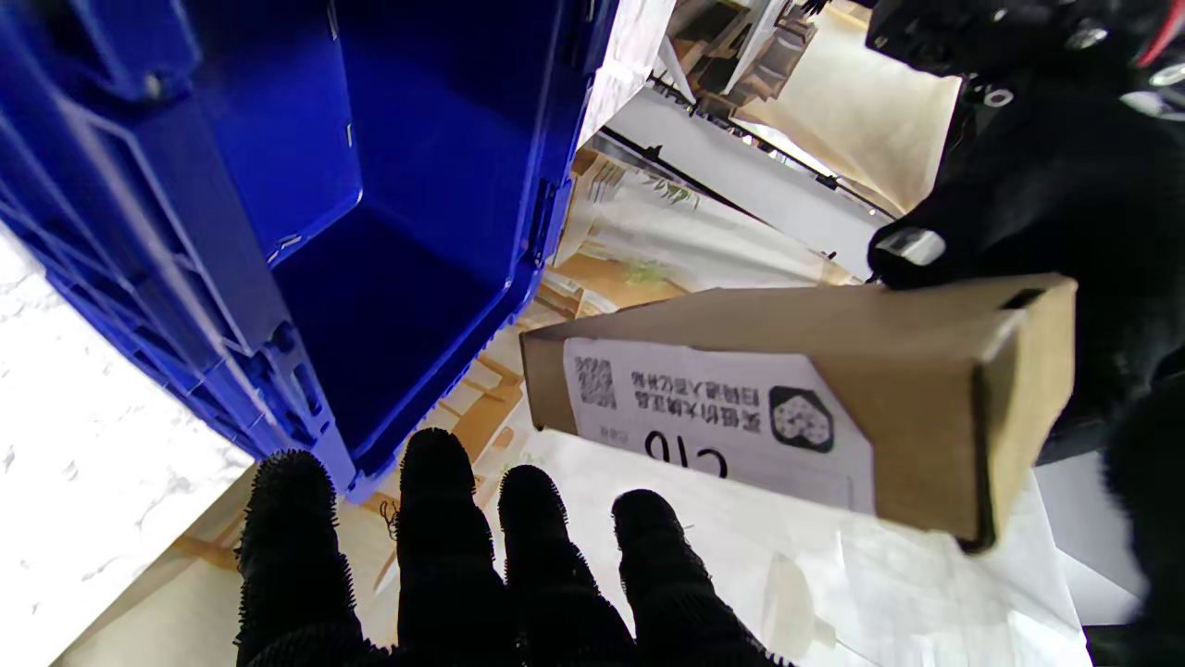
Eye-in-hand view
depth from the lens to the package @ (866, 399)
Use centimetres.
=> 9.3 centimetres.
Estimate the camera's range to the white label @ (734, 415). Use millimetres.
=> 114 millimetres.
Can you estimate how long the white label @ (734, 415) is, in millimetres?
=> 78 millimetres.
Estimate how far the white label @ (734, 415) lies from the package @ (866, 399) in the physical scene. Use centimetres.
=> 2.8 centimetres.
